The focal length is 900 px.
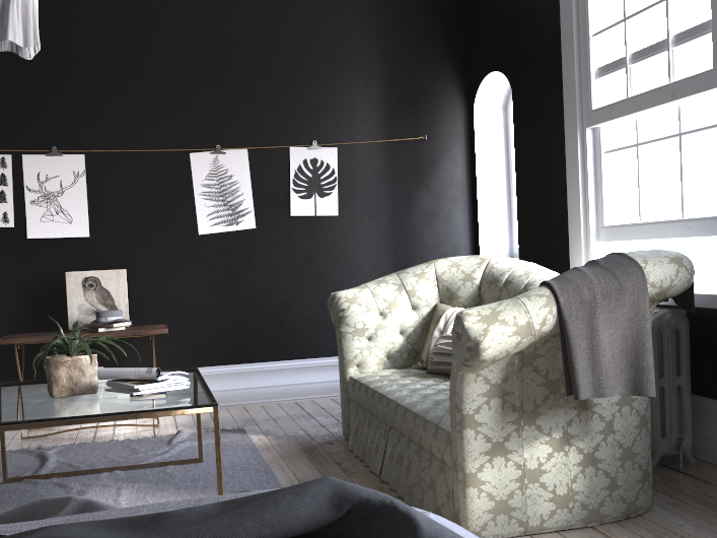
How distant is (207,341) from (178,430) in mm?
1322

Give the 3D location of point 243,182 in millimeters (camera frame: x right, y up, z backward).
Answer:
(-936, 708, -7420)

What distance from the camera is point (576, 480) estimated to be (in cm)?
365

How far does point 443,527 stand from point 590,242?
4442 mm

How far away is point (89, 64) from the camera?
7139mm

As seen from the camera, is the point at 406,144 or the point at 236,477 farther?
the point at 406,144

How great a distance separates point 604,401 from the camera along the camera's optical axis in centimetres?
368

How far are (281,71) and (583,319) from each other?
472cm

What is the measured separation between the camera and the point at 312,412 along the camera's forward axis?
22.3 ft

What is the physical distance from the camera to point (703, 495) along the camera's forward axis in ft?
13.2

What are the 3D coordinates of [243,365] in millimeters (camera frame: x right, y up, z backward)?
(-943, -800, -7421)

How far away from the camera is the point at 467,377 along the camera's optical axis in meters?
3.50

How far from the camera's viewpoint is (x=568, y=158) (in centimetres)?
582

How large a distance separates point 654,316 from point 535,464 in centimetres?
134

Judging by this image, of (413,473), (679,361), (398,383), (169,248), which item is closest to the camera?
(413,473)

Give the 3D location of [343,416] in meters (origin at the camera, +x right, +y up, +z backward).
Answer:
(-0.10, -0.95, -5.75)

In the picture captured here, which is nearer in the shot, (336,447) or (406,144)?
(336,447)

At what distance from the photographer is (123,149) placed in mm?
7197

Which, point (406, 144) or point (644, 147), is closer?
point (644, 147)

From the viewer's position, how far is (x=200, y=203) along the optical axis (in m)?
7.34

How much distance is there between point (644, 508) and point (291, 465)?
2067 millimetres

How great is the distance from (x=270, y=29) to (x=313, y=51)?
39 centimetres

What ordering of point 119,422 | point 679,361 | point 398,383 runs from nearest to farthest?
1. point 679,361
2. point 398,383
3. point 119,422
